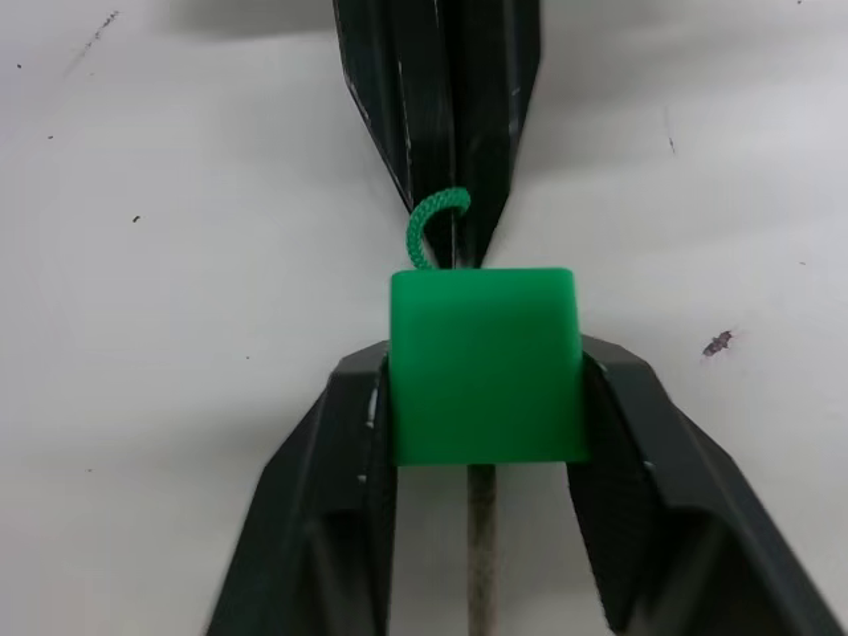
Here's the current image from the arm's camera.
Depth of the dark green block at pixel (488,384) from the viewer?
7.6 cm.
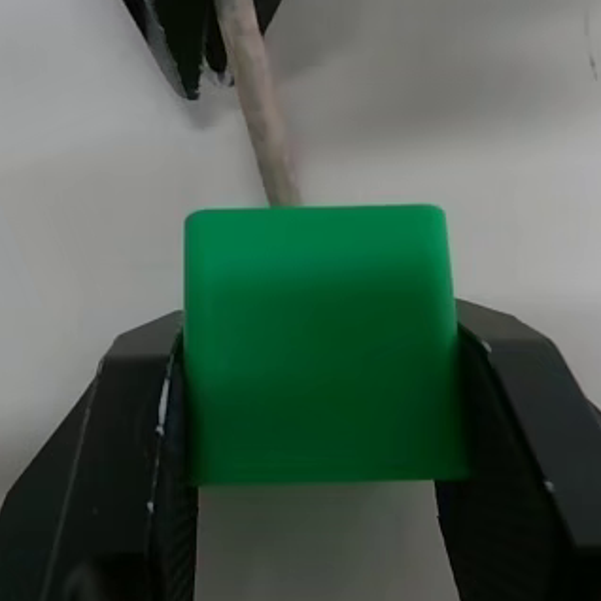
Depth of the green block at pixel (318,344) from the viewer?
7.7 cm.
